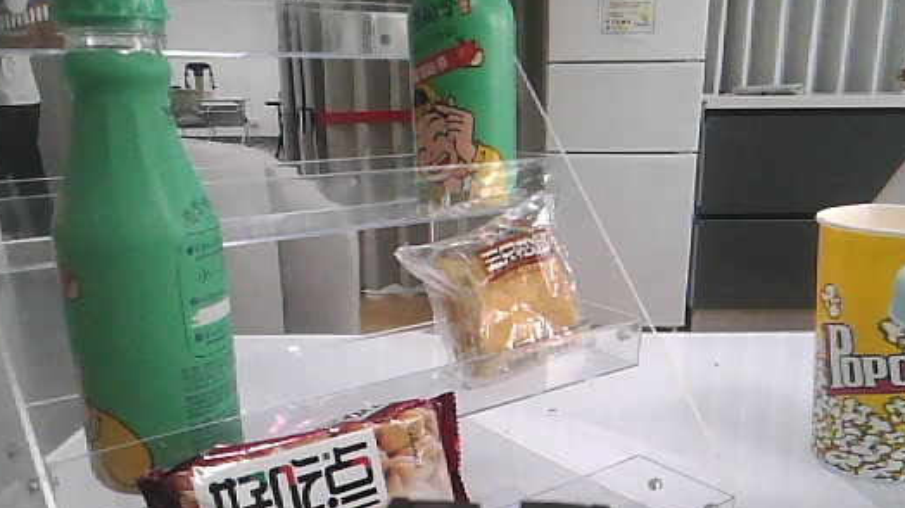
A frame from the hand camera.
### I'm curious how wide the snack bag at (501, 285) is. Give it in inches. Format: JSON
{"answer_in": 3.3}

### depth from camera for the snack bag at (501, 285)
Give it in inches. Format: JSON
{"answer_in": 19.1}

